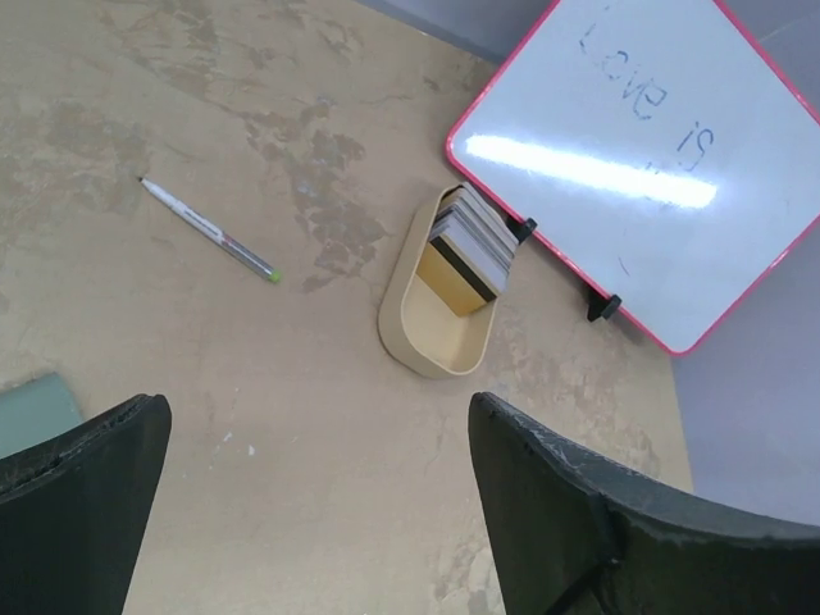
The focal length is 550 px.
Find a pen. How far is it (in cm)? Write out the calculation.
Pixel: (165, 197)
Edges: (138, 179), (278, 280)
Size in the image = sqrt((278 - 138)**2 + (280 - 179)**2) = 173 px
Actual size ~ 13.2 cm
Distance from the camera = focal length * actual size / size in the image = 550 * 13.2 / 173 = 42.0 cm
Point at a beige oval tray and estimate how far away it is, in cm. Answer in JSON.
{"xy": [437, 340], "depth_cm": 53.8}
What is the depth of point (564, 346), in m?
0.647
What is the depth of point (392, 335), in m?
0.489
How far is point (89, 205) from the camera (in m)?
0.397
